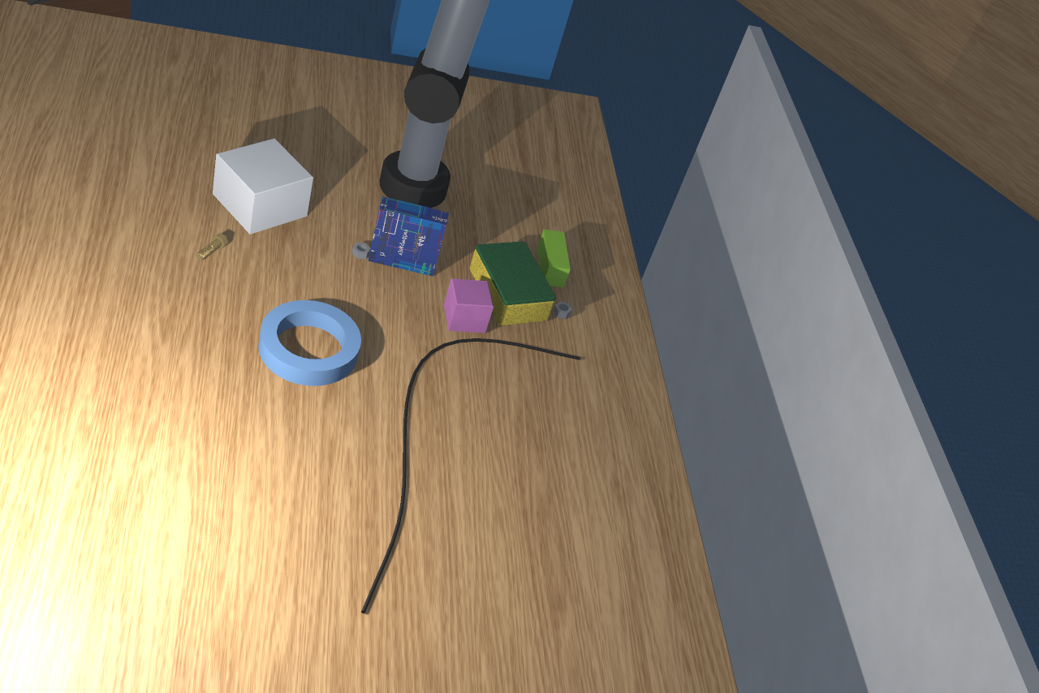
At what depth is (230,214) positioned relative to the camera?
1508 mm

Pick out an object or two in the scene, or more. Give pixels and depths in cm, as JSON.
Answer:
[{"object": "cube", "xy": [468, 305], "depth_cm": 143.1}]

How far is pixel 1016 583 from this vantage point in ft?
7.690

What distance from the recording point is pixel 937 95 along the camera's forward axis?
135.36 inches

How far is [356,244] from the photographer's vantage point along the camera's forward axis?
1.511 meters

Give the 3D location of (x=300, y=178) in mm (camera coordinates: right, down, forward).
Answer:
(-266, -205, 1491)

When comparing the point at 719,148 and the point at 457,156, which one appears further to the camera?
the point at 719,148

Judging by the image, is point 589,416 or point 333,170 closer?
point 589,416

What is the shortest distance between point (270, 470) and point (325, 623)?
0.186m

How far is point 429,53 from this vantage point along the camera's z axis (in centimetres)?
147.5

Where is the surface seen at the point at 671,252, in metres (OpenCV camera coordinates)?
(0.258, -0.159, 2.080)

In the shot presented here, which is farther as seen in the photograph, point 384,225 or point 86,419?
point 384,225

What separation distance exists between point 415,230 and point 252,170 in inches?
8.26

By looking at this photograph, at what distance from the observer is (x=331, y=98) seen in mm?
1737

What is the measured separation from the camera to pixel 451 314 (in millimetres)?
1445

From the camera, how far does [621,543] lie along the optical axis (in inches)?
50.85

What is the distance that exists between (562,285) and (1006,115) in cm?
221.8

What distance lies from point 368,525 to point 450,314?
1.052 feet
